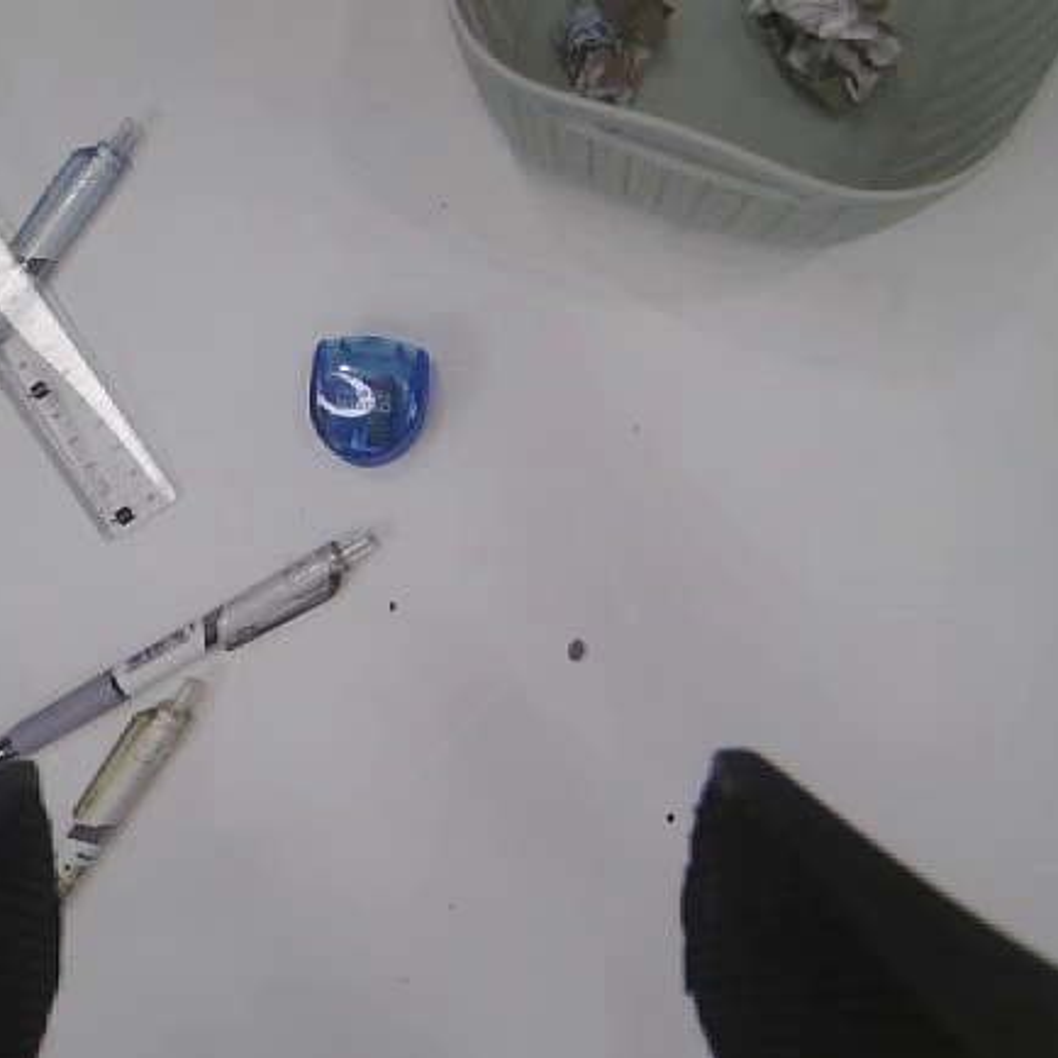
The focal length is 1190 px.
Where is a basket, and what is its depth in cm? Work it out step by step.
Location: (720, 147)
Edge pixels: (500, 123), (1015, 123)
Size in pixels = 1015 - 500 = 515 px
True size ~ 12.7 cm
Depth = focal length * true size / size in pixels = 1190 * 12.7 / 515 = 29.3 cm
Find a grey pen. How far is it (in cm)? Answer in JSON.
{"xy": [313, 578], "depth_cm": 38.1}
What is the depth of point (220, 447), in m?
0.396
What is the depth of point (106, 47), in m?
0.408
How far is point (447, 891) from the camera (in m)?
0.379
